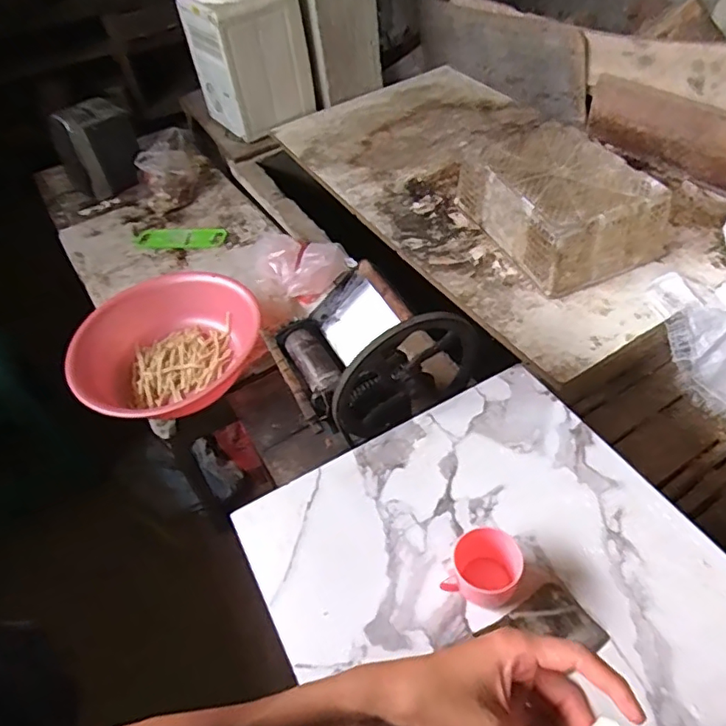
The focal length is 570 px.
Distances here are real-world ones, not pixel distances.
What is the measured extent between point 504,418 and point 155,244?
1246 mm

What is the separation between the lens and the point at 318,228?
1.603m

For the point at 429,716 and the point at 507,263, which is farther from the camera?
the point at 507,263

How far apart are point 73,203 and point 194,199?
462 mm

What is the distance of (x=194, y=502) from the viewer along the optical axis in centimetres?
173.2

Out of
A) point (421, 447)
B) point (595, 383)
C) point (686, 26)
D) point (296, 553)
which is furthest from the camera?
point (686, 26)

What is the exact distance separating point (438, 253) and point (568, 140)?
0.440m

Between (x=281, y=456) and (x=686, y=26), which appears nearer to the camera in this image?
(x=281, y=456)

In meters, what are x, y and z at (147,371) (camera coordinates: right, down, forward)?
(-0.492, 0.018, 1.304)

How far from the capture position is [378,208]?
1.628 meters

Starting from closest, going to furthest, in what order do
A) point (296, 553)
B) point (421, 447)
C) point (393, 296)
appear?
point (296, 553)
point (421, 447)
point (393, 296)

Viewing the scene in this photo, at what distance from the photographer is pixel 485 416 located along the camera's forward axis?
844 mm

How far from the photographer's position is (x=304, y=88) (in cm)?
198.1

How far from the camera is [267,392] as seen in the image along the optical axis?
1190mm

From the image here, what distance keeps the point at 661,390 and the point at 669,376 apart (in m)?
0.052

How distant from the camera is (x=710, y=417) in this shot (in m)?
1.239

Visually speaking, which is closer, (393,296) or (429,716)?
(429,716)

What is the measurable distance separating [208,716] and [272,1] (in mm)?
1983

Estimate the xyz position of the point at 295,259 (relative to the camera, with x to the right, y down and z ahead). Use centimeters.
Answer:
(-17.5, -26.6, 146.7)

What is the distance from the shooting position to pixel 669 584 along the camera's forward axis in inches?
25.90

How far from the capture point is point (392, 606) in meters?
0.682

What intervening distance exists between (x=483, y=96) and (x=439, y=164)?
0.364 m

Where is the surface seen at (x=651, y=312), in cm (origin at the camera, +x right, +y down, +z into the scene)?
(63.0, -10.9, 123.6)
